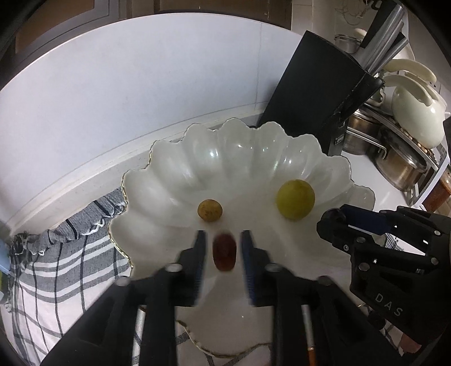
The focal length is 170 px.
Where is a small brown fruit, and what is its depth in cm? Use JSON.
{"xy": [210, 209], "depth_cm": 19.5}
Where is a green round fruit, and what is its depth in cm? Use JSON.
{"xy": [295, 199], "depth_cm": 18.5}
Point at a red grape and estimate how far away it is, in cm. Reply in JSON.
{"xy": [224, 251], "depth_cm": 11.5}
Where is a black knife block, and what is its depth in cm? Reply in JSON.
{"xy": [315, 93], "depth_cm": 19.7}
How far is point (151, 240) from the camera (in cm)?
16.0
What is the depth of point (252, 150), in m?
0.26
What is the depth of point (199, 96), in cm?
25.9
